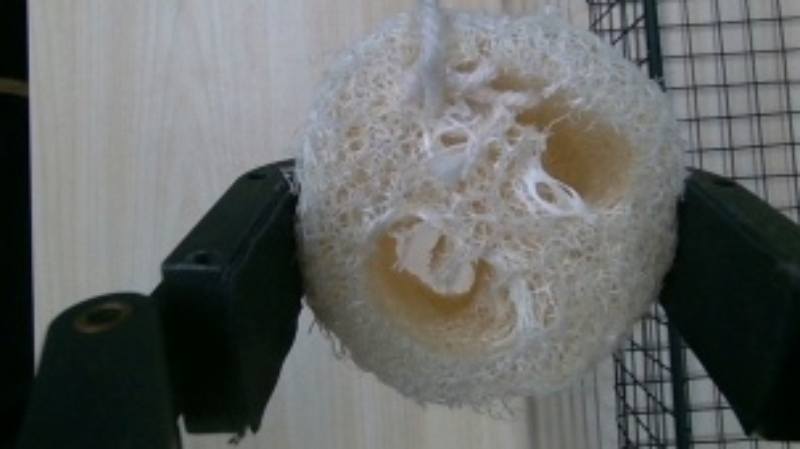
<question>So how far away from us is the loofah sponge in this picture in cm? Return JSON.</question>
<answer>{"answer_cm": 7.1}</answer>
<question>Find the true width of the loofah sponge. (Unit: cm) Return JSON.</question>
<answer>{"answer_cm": 5.2}</answer>
